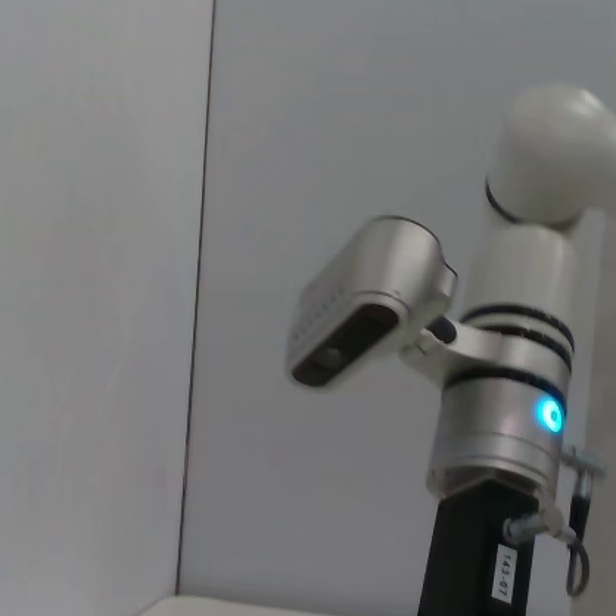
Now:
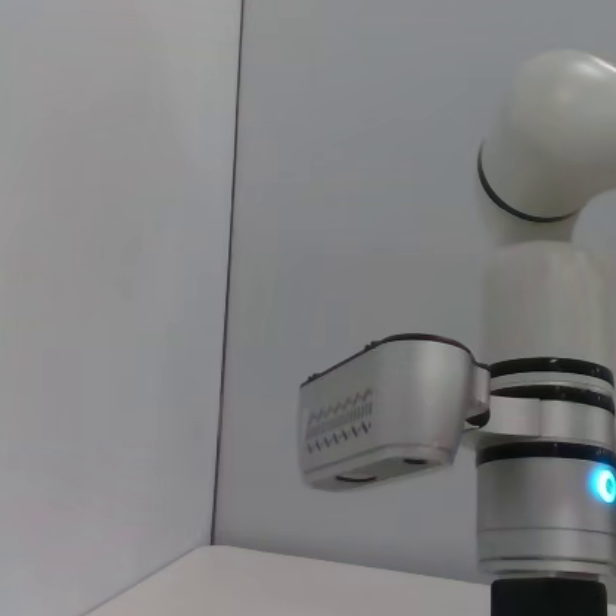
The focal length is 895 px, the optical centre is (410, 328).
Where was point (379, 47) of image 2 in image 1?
[347, 102]
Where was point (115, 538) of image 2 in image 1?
[81, 598]
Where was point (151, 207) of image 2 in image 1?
[118, 263]
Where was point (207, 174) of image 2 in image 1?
[175, 227]
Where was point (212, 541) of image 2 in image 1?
[178, 593]
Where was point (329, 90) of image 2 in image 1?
[297, 143]
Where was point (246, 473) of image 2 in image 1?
[213, 523]
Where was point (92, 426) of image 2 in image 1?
[58, 488]
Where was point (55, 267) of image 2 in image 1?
[22, 332]
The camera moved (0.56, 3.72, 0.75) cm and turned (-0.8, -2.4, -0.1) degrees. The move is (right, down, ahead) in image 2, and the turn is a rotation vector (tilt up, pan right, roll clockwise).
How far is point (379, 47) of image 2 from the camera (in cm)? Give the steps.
Match in image 1: (347, 102)
Lens distortion: small
Corrected for the turn = (347, 102) rotated by (0.8, 2.4, 0.1) degrees = (385, 89)
Shift in y = 89 - 47 = 42 px
Pixels from centre = 89 - 328 = -239 px
Depth = (focal length × move down - pixels from centre × move ahead) / shift = (895 × 3.72 - (-239) × 0.75) / 42 = (3329.4 - (-179.25)) / 42 = 3508.65 / 42 = 83.5 cm
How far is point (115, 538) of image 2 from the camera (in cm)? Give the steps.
Match in image 1: (81, 598)
Lens distortion: small
Corrected for the turn = (81, 598) rotated by (0.8, 2.4, 0.1) degrees = (124, 580)
Shift in y = 580 - 538 = 42 px
Pixels from centre = 580 - 328 = 252 px
Depth = (focal length × move down - pixels from centre × move ahead) / shift = (895 × 3.72 - 252 × 0.75) / 42 = (3329.4 - 189) / 42 = 3140.4 / 42 = 74.8 cm
